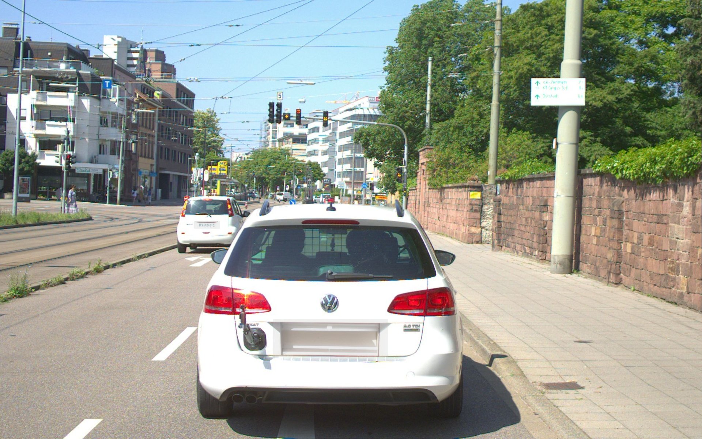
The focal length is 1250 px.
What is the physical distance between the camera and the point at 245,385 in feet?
23.1

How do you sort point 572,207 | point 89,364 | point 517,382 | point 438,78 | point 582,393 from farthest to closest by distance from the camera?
point 438,78 > point 572,207 > point 89,364 > point 517,382 > point 582,393

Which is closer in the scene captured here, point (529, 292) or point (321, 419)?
point (321, 419)

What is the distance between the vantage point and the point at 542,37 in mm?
62688

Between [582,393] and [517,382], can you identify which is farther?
[517,382]

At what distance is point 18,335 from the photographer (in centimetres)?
1296

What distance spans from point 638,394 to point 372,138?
69397mm

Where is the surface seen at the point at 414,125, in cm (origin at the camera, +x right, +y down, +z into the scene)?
(390, -526, 7414)

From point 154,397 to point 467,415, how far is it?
2796 mm

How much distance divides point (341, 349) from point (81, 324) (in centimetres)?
752

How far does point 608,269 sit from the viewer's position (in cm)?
2183

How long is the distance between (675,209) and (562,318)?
400cm

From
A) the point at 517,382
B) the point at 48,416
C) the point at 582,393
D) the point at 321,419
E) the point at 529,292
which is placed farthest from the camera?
the point at 529,292

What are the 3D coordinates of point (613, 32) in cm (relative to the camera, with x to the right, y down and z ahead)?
(1379, -944, 6524)

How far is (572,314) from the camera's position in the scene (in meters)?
15.3

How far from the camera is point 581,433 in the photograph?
26.1 feet

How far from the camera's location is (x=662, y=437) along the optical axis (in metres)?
7.69

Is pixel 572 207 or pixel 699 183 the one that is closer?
pixel 699 183

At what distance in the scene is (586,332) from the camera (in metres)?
13.3

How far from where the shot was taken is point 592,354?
11.4 m

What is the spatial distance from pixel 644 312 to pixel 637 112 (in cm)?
4933

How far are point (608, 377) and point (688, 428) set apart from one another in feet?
7.77

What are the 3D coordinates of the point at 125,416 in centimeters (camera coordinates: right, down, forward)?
(-151, 136, 852)
